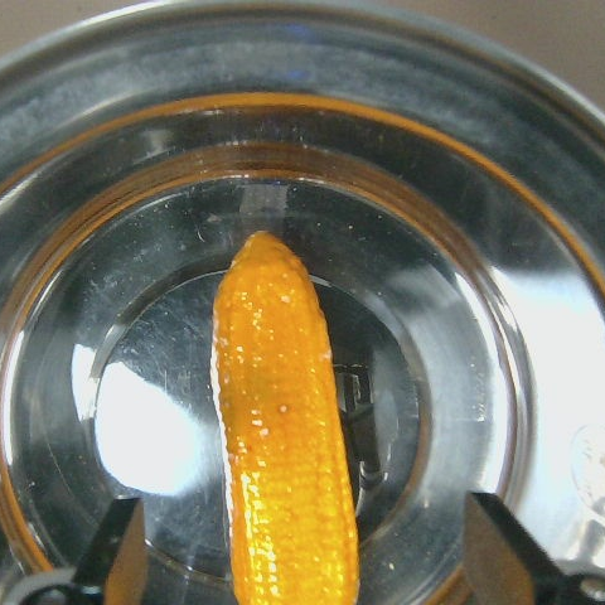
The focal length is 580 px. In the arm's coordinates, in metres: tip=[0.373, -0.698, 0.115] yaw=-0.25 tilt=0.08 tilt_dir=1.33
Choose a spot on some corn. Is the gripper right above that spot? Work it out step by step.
Corn: at (289, 498)
Going straight down, the gripper lands at: (297, 492)
Error right in the image ≈ -0.002 m
Error up in the image ≈ -0.003 m
Image right, in the arm's axes = (cos(yaw), sin(yaw)) = (cos(-0.25), sin(-0.25)) = (0.969, -0.247)
Image up, in the arm's axes = (-sin(yaw), cos(yaw)) = (0.247, 0.969)
Move = error right × image right + error up × image up = -0.002 × (0.969, -0.247) + (-0.003) × (0.247, 0.969) = (-0.003, -0.002) m
Goal = tip + move = (0.373, -0.698) + (-0.003, -0.002) = (0.370, -0.700) m
Length of the move = √((-0.003)² + (-0.002)²) = 0.004 m
Lined up (within 0.02 m)? 0.004 < 0.02, so yes
